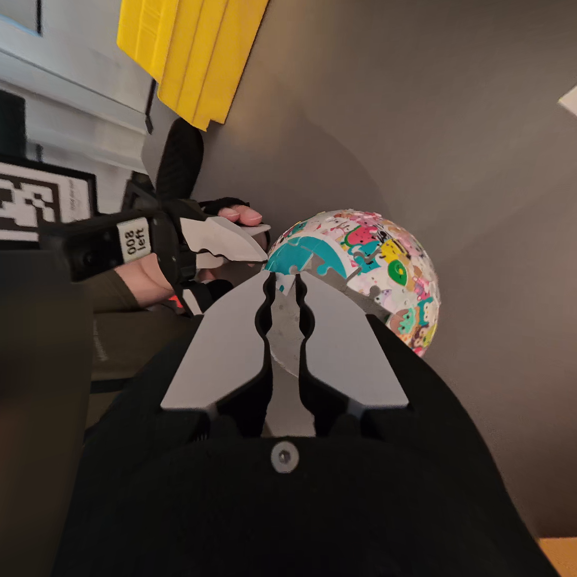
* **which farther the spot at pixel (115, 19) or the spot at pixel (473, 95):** the spot at pixel (115, 19)
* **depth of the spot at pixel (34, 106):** 1806 millimetres
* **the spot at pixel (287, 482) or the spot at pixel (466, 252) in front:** the spot at pixel (287, 482)
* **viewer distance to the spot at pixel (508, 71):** 165 millimetres
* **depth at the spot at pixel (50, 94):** 1675 millimetres
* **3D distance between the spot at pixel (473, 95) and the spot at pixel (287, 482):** 261 millimetres
